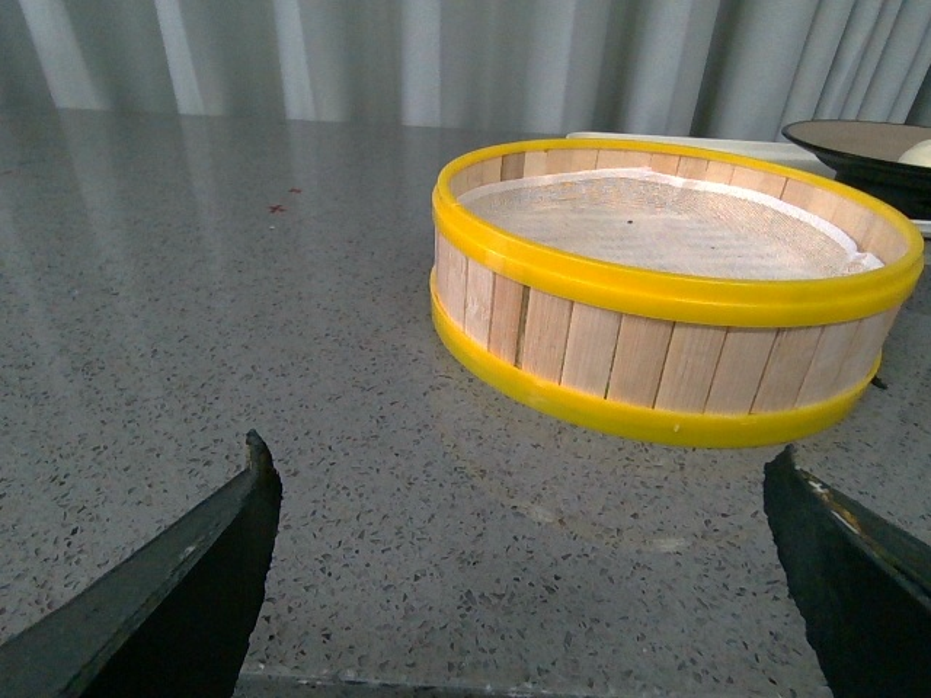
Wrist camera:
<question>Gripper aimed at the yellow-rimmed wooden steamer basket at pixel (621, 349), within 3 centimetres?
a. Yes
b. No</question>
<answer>b.</answer>
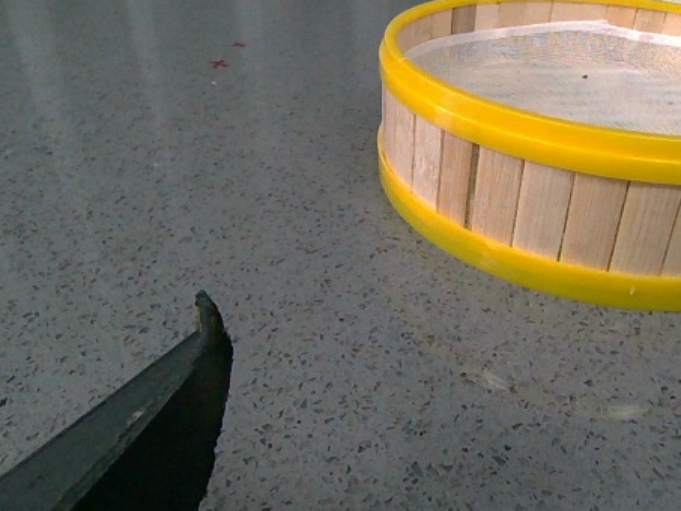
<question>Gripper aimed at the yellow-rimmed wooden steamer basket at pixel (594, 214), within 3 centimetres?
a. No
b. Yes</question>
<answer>a.</answer>
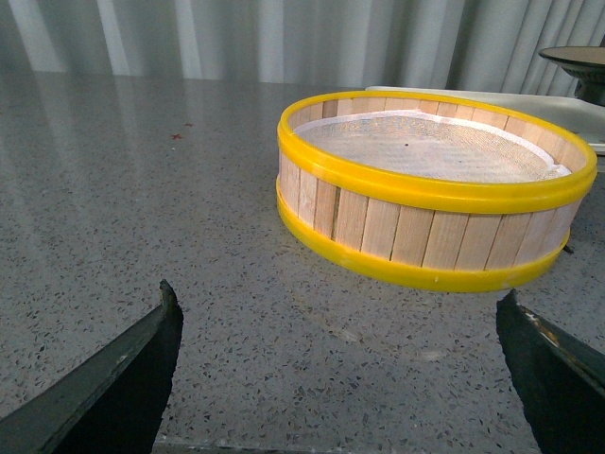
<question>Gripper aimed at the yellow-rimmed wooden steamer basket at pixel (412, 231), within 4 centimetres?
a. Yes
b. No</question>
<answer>b.</answer>
